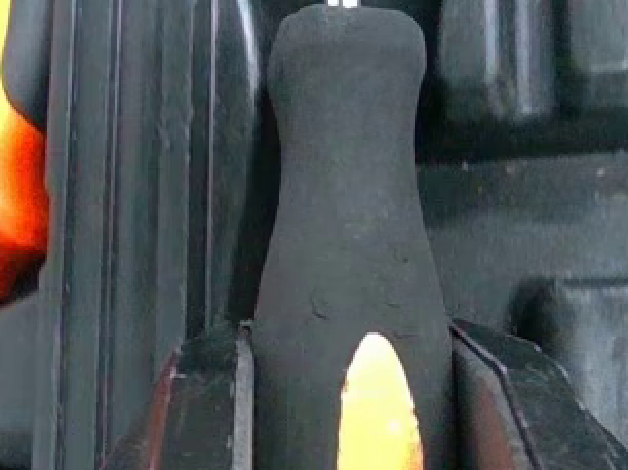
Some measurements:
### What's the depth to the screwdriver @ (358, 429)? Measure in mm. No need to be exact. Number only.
73

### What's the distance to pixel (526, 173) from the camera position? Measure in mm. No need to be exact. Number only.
106

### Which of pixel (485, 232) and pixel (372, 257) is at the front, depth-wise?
pixel (372, 257)

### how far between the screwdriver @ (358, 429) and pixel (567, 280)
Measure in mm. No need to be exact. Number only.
39

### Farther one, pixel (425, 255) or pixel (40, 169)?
pixel (40, 169)

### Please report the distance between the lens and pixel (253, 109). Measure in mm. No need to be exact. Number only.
101

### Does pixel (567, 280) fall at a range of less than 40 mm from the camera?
Nope.

